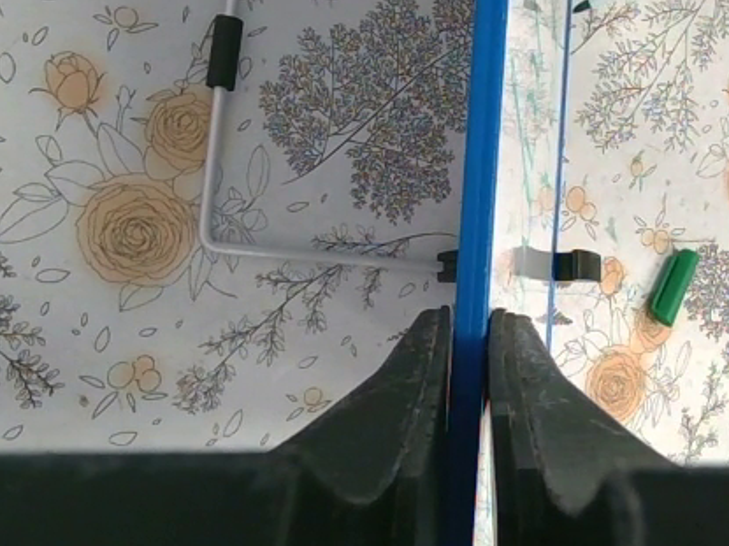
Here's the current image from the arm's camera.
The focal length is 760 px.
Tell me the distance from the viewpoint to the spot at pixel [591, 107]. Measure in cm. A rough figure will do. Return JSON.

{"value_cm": 36}

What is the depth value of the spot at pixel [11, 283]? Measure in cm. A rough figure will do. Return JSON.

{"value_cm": 27}

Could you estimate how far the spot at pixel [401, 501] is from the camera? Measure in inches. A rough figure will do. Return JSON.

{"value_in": 3}

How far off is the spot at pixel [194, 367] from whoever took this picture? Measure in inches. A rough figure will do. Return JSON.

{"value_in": 12}

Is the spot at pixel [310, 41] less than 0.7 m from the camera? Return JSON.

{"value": true}

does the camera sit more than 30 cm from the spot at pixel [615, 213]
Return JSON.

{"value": true}

